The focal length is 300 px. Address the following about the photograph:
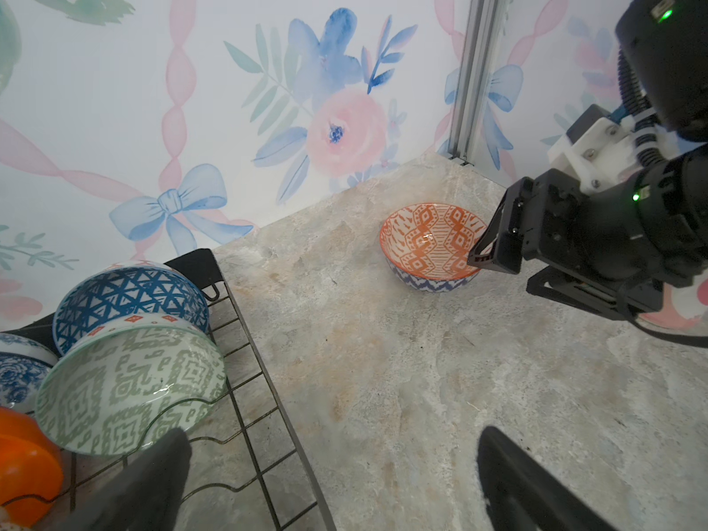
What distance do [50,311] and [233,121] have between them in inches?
13.14

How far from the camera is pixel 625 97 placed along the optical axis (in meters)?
0.190

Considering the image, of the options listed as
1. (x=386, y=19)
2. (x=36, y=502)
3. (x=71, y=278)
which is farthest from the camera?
(x=386, y=19)

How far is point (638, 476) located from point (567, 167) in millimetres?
218

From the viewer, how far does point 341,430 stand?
253mm

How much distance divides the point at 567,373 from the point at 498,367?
5.8 cm

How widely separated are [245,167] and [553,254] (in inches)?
14.61

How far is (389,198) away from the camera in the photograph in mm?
481

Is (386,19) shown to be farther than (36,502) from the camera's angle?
Yes

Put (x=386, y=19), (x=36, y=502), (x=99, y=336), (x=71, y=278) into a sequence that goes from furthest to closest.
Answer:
1. (x=386, y=19)
2. (x=71, y=278)
3. (x=36, y=502)
4. (x=99, y=336)

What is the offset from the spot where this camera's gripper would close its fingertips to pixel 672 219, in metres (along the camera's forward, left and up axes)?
(0.067, -0.165, 0.074)

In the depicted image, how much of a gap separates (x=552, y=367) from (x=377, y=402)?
0.536 feet

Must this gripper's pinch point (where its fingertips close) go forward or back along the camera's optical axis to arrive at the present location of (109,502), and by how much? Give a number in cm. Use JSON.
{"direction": "back", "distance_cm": 3.3}

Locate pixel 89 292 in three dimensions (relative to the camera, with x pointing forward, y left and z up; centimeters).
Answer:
(25.0, 23.8, -2.3)

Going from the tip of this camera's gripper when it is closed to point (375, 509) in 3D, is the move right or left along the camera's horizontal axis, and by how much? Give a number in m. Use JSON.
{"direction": "right", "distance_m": 0.022}

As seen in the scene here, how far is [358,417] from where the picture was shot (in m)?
0.260

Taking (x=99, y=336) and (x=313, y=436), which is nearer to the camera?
(x=99, y=336)

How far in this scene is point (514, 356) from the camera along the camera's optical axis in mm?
291

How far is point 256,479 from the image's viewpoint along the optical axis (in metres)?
0.230

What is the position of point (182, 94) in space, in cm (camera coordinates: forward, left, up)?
(32.9, 19.6, 18.2)

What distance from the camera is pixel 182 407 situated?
0.836ft

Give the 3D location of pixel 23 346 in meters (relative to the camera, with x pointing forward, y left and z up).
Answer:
(0.219, 0.266, -0.061)

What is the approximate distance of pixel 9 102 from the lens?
25.9cm

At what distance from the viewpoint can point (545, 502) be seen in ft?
0.218

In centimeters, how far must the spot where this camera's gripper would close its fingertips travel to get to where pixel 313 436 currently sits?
18.2

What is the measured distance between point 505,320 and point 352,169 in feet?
1.069

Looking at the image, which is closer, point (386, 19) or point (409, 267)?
point (409, 267)
